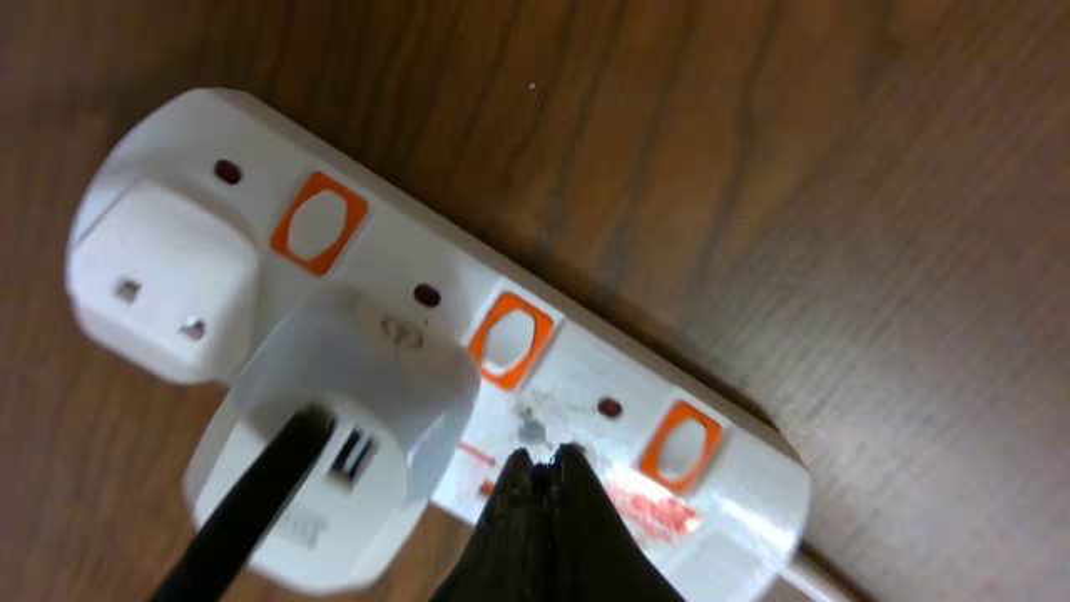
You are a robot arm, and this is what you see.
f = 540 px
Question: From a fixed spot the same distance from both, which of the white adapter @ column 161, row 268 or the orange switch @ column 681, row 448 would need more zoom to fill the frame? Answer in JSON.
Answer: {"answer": "the orange switch"}

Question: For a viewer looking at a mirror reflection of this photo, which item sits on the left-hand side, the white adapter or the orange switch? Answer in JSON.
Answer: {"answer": "the orange switch"}

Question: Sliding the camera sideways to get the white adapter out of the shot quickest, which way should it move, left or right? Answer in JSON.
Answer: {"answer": "right"}

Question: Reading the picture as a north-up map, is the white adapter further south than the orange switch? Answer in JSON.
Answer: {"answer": "no"}

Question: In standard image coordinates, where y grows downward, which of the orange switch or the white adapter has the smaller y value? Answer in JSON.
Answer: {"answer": "the white adapter"}

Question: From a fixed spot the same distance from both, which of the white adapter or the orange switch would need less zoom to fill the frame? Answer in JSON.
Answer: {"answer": "the white adapter"}

